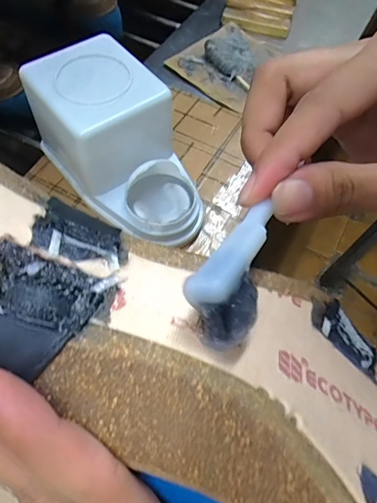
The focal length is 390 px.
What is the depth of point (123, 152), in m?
0.31
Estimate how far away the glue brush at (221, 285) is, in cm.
12.0
